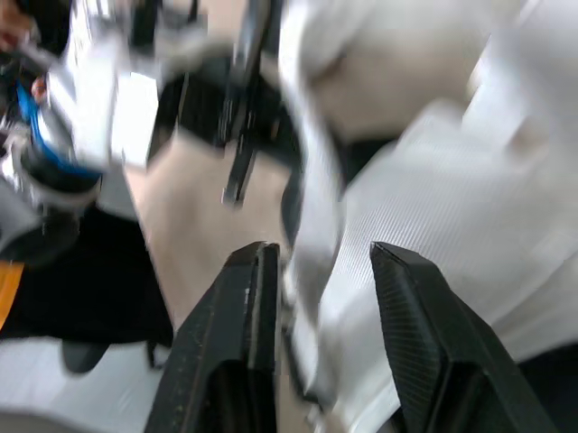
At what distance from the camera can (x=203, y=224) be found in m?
0.281

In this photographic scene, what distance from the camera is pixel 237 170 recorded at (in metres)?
0.207

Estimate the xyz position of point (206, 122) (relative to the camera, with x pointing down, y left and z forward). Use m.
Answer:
(-0.048, 0.040, 0.171)

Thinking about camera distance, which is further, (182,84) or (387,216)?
(182,84)

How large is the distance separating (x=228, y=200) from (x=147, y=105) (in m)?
0.097

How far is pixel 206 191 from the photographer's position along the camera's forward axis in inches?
11.48

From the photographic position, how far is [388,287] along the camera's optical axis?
8.4 cm

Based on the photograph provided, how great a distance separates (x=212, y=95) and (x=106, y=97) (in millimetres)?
50

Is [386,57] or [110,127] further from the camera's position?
[386,57]

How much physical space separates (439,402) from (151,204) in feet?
1.108

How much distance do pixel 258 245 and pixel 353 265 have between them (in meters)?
0.040

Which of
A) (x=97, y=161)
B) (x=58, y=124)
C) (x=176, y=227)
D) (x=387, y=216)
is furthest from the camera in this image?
(x=176, y=227)

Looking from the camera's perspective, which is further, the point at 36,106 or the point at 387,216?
the point at 36,106

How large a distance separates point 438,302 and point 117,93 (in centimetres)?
13.0

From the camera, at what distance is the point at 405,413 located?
0.073 meters

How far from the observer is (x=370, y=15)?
211mm

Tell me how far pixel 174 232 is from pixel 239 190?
119 millimetres

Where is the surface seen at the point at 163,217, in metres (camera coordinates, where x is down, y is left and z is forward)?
(-0.003, 0.116, 0.328)

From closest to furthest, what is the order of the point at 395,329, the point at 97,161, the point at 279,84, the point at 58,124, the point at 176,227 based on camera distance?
the point at 395,329
the point at 97,161
the point at 279,84
the point at 58,124
the point at 176,227

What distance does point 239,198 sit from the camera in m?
0.220

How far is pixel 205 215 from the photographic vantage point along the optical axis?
28.3 centimetres

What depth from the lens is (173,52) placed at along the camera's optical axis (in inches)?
5.93

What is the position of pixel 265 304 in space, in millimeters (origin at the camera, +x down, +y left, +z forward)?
(16, 5, 68)
